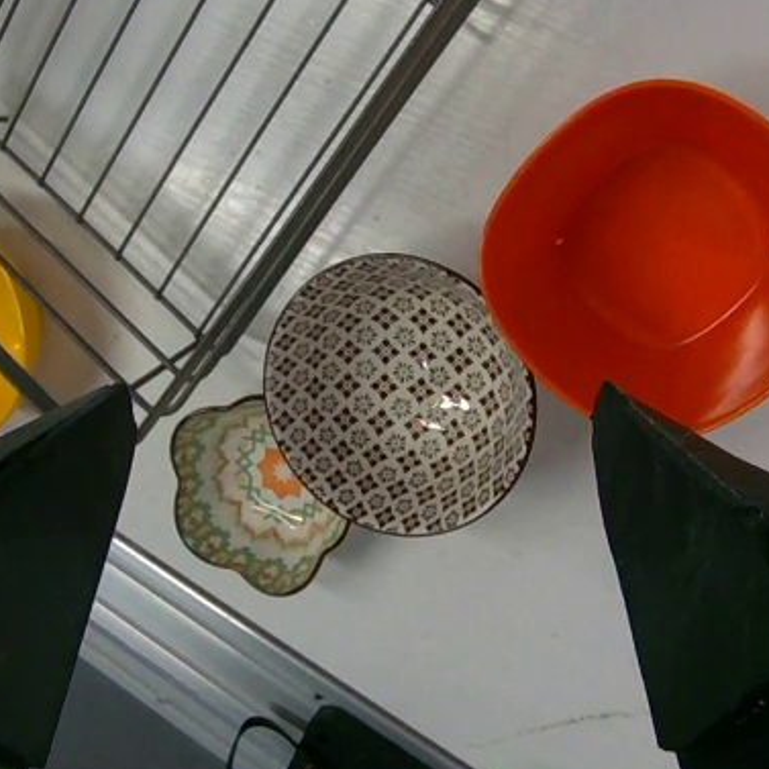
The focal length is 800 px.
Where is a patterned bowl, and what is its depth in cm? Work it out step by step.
Pixel: (400, 396)
Opposite edges: (319, 273), (472, 521)
Apparent size = √((472 - 319)² + (521 - 273)²) = 291 px
Actual size ≈ 11.6 cm
Distance from the camera = focal length · actual size / apparent size = 800 · 11.6 / 291 = 31.9 cm
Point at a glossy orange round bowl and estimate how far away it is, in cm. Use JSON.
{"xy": [672, 253], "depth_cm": 32.9}
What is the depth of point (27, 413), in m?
0.441
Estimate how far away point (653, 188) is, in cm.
32.8
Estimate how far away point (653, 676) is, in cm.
11.4
